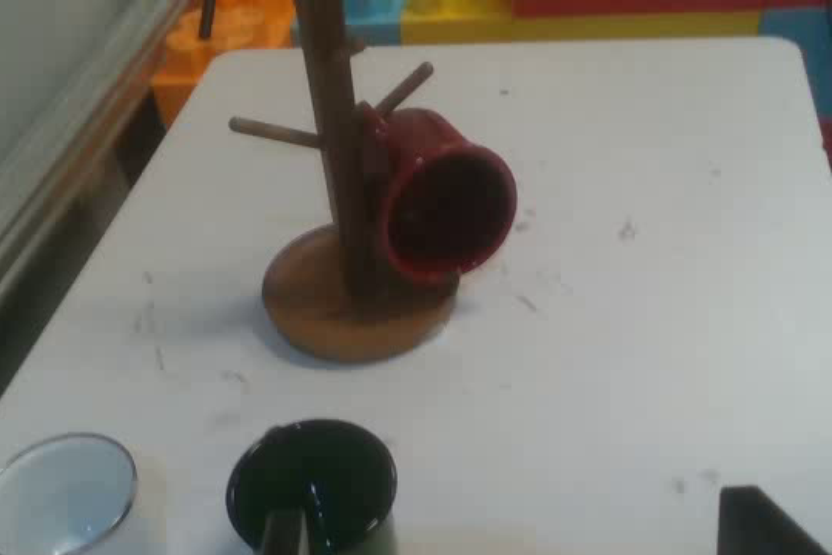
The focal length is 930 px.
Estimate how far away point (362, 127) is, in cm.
61.2
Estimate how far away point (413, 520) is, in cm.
56.2
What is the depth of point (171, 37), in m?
1.252
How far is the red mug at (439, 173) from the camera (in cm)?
63.9
